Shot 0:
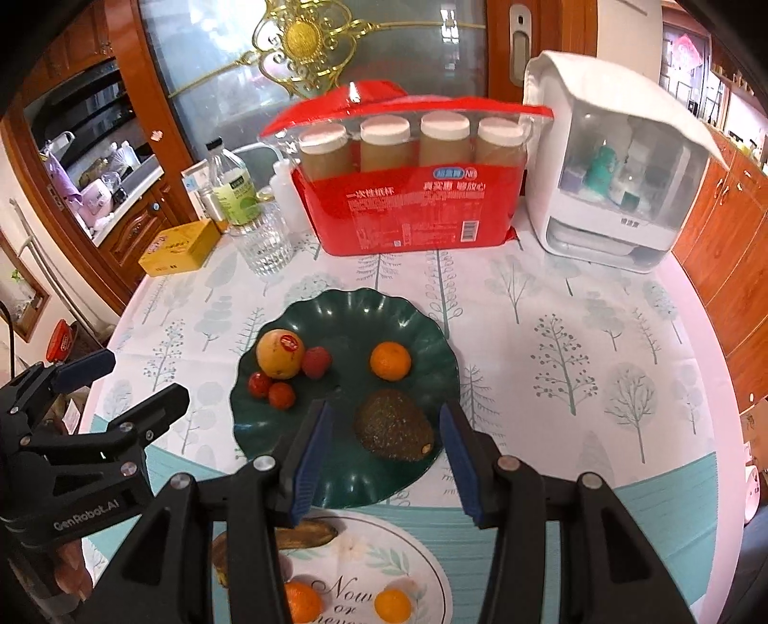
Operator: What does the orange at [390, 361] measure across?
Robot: 1.6 in
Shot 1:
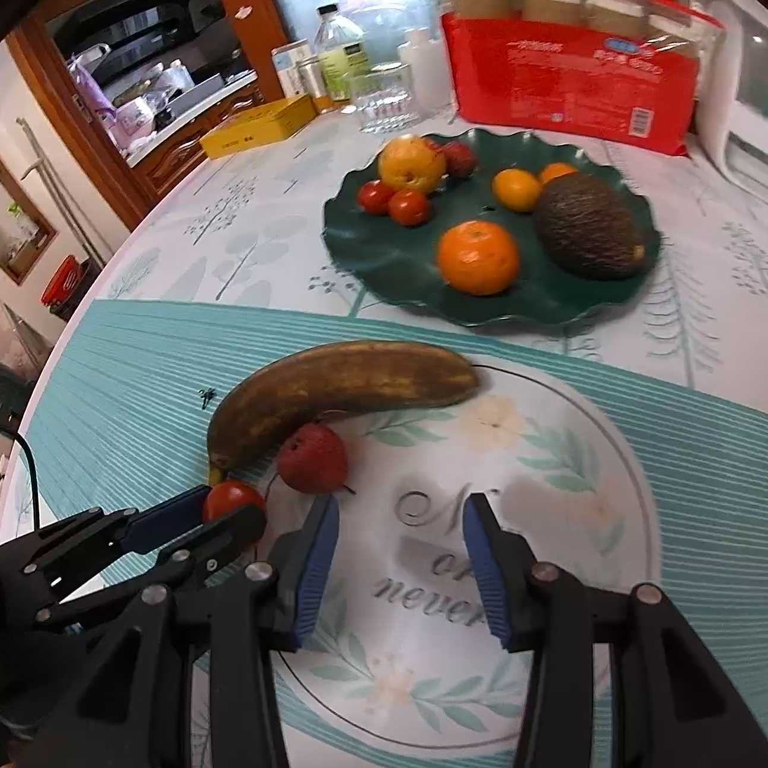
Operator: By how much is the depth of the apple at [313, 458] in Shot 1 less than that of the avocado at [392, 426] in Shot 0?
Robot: 2.8 in
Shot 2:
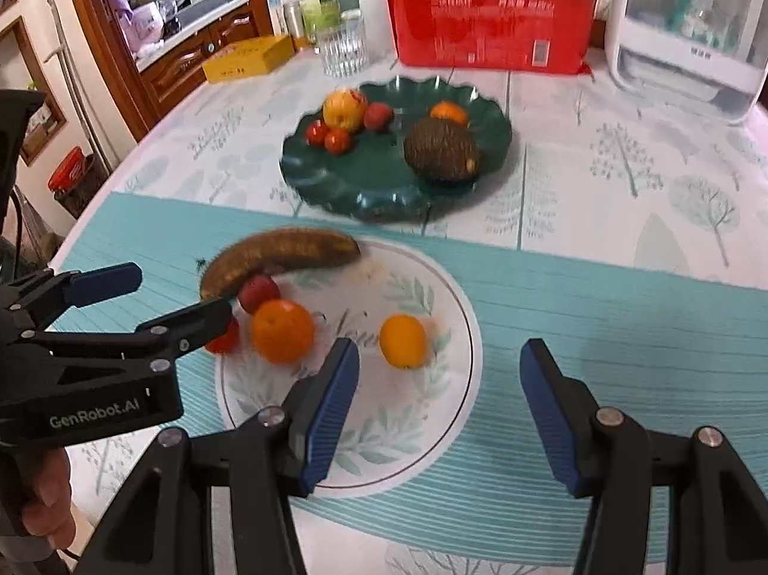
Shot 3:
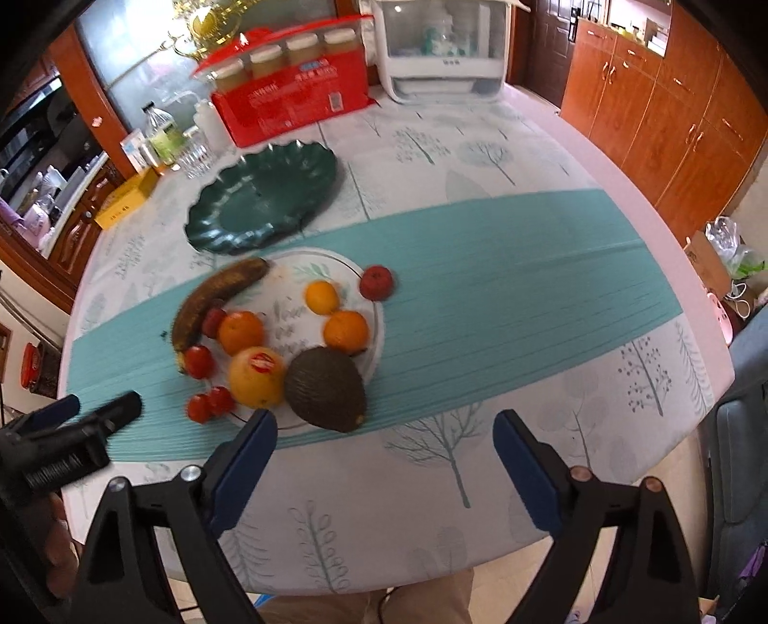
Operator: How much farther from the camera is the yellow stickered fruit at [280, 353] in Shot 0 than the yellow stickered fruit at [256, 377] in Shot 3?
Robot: 2.8 in
